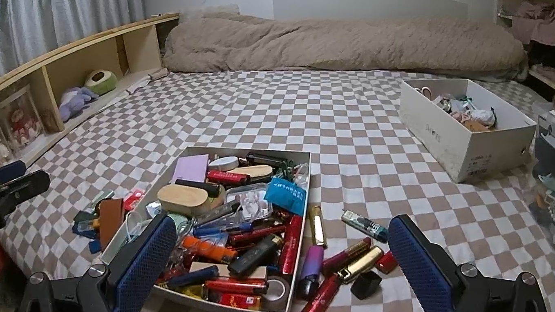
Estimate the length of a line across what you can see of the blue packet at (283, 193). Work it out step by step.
Actual span ≈ 6.4 cm
Endpoints: (268, 186), (305, 204)
Span in the image = √((305 - 268)² + (204 - 186)²) = 41 px
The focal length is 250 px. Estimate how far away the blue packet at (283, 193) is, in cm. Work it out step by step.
Distance from the camera = focal length × actual span / span in the image = 250 × 6.4 / 41 = 39.0 cm
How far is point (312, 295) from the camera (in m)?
0.27
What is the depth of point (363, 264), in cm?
29.5
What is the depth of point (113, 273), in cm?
6.2
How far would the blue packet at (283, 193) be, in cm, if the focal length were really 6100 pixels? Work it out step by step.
Distance from the camera = focal length × actual span / span in the image = 6100 × 6.4 / 41 = 952.2 cm
